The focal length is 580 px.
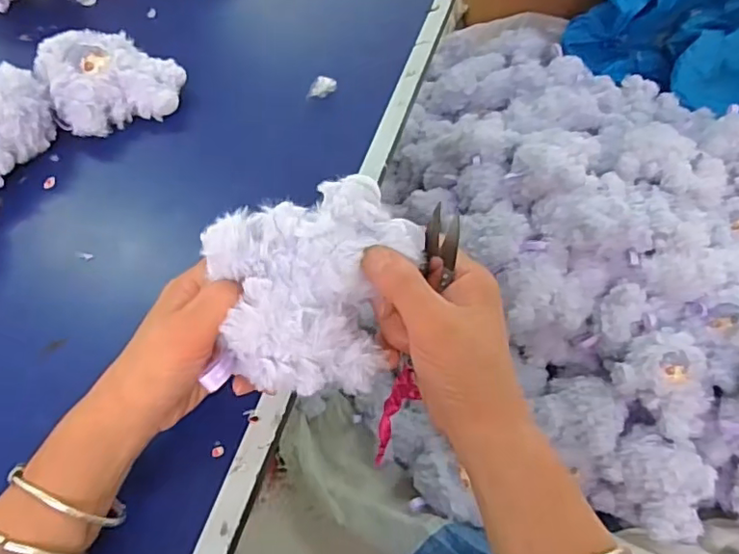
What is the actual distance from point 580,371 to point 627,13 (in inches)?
28.70

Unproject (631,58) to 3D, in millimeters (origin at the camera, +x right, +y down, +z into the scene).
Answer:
(541, -456, 1231)

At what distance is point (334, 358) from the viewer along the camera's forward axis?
0.335 metres

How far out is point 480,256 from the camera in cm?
85.9

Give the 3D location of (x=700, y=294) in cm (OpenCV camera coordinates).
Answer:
(43.8, 2.1, 80.9)

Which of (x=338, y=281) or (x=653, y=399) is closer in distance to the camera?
(x=338, y=281)

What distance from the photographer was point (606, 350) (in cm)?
83.1

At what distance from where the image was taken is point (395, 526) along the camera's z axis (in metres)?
0.773

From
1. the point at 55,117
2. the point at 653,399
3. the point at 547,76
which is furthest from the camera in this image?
the point at 547,76

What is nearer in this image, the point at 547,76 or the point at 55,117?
the point at 55,117

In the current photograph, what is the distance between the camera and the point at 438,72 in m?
1.239

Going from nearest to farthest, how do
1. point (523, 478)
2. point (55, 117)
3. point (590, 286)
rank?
point (523, 478), point (55, 117), point (590, 286)

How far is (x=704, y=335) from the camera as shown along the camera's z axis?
798 mm

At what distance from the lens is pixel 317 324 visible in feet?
1.064

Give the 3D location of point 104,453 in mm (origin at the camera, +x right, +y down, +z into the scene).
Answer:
(-147, 97, 316)

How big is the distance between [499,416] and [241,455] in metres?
0.173

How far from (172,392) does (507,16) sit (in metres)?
1.294

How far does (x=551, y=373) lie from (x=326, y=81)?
0.561 meters

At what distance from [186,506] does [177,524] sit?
0.037 feet

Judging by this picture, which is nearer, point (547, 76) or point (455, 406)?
point (455, 406)

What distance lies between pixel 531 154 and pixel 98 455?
74.6 cm

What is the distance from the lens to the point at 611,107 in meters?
1.053

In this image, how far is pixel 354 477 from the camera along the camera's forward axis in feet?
2.920
